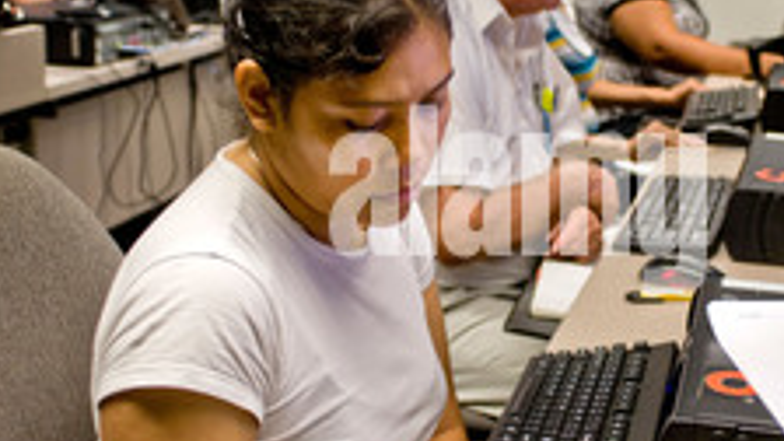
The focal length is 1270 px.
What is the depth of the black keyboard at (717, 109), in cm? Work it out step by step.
Edges: (682, 110), (764, 97)
True size ≈ 18.3 cm
Apparent size = √((764 − 682)² + (110 − 97)²) = 83 px
Distance from the camera = focal length × true size / apparent size = 1270 × 18.3 / 83 = 280.0 cm
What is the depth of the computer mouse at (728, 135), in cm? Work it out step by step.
Edges: (704, 131), (751, 137)
True size ≈ 9.7 cm
Apparent size = √((751 − 704)² + (137 − 131)²) = 47 px
Distance from the camera = focal length × true size / apparent size = 1270 × 9.7 / 47 = 262.1 cm
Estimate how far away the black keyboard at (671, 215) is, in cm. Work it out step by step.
Edges: (611, 248), (732, 181)
True size ≈ 21.0 cm
Apparent size = √((732 − 611)² + (248 − 181)²) = 138 px
Distance from the camera = focal length × true size / apparent size = 1270 × 21.0 / 138 = 193.3 cm
